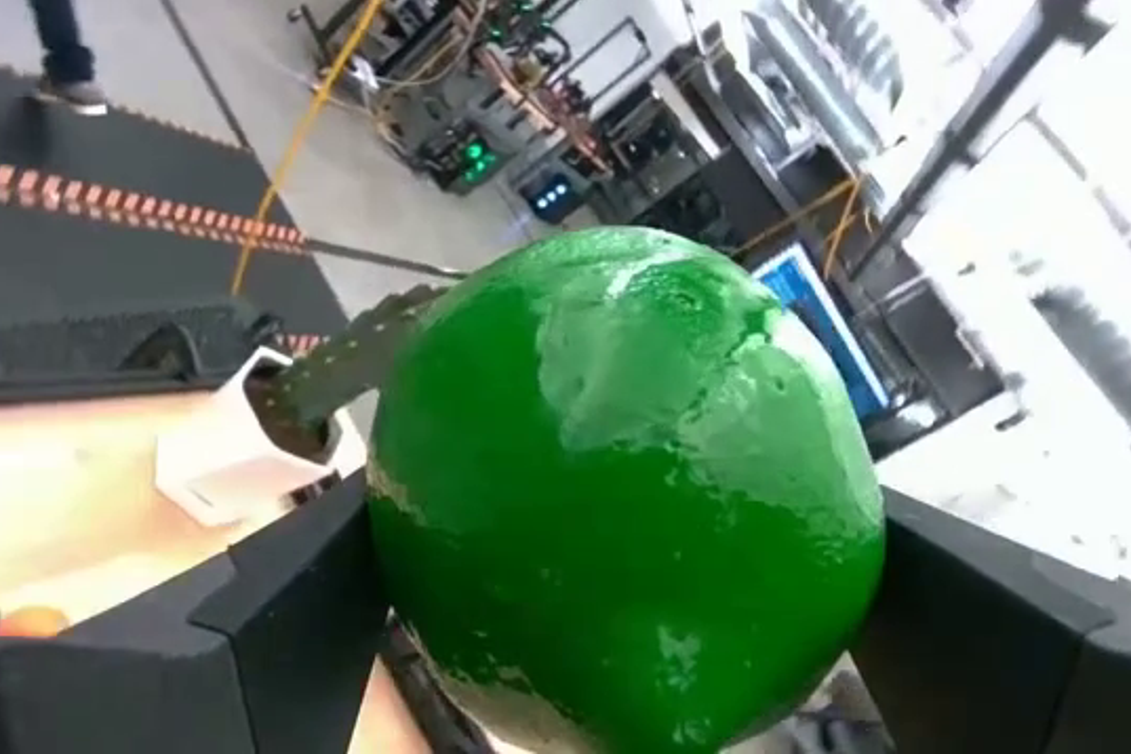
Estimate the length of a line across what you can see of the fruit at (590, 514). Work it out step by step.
Actual size: about 6.0 cm
Opposite edges: (399, 610), (844, 387)
Apparent size = sqrt((844 - 399)^2 + (610 - 387)^2) = 498 px
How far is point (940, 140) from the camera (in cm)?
284.7
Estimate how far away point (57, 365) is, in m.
0.950
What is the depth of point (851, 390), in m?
1.621
